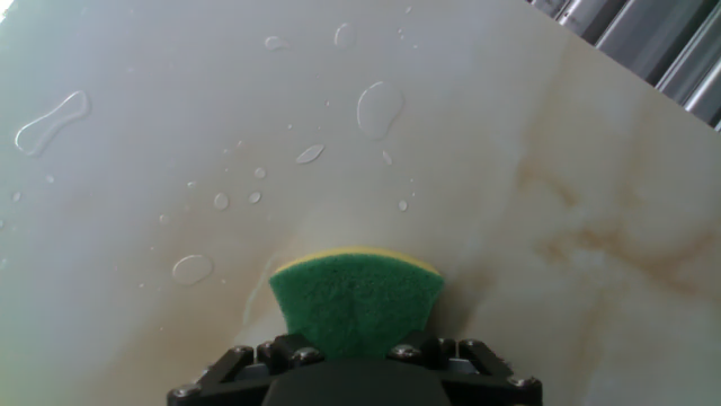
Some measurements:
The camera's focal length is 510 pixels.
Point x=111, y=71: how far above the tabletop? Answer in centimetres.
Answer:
0.0 centimetres.
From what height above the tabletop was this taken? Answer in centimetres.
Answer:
26.2 centimetres.
